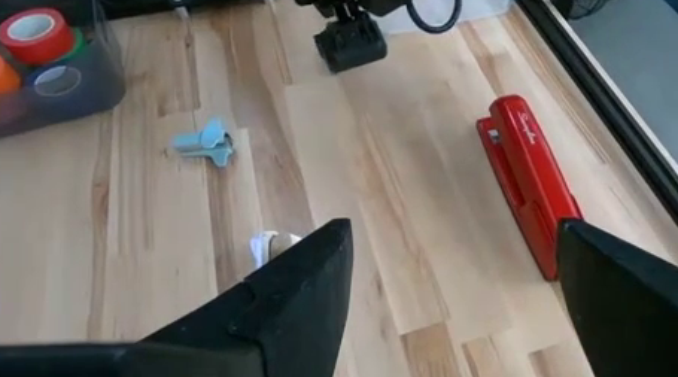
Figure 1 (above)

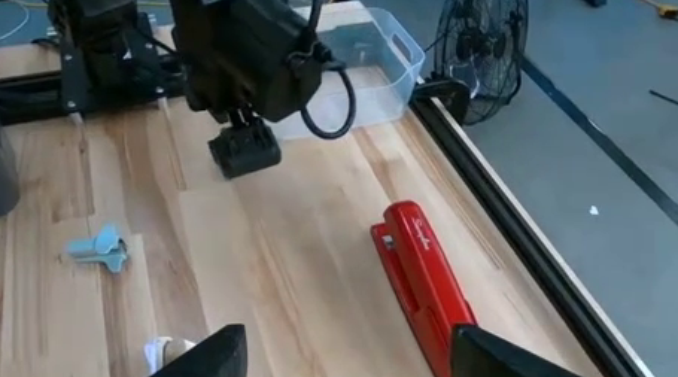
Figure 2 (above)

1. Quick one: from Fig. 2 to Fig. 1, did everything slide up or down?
up
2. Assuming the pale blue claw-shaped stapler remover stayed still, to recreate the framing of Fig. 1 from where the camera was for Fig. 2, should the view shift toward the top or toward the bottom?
toward the bottom
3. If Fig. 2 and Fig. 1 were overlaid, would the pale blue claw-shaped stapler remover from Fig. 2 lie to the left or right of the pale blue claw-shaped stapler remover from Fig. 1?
left
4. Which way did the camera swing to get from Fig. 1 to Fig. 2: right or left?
right
